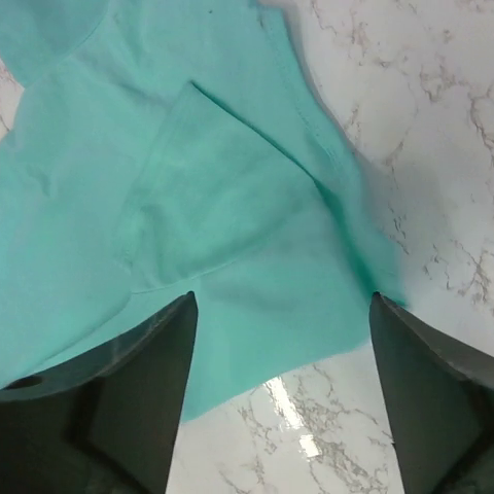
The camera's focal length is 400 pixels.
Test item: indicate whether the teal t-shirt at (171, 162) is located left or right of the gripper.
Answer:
left
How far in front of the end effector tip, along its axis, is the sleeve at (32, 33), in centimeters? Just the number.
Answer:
29.8
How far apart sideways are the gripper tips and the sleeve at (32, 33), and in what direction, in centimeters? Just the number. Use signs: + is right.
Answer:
-22.4
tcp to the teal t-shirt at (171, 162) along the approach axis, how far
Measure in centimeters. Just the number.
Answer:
17.0
